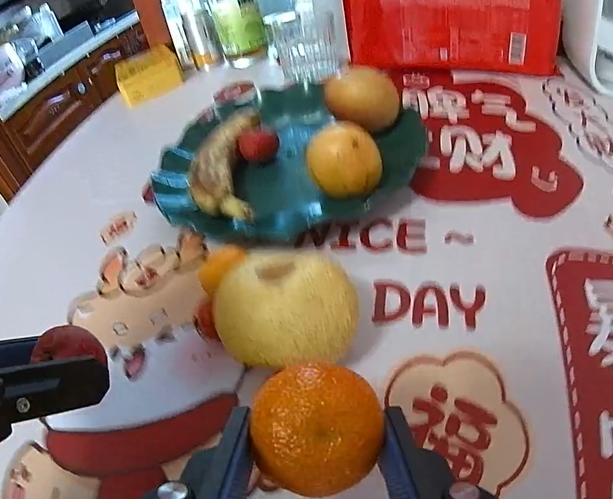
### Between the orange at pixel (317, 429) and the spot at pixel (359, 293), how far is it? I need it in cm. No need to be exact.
16 cm

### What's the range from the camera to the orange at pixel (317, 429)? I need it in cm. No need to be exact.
9 cm

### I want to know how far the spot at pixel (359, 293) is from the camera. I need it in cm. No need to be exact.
24 cm

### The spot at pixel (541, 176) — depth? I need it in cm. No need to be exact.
30 cm

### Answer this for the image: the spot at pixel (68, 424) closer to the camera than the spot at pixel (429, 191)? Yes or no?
yes

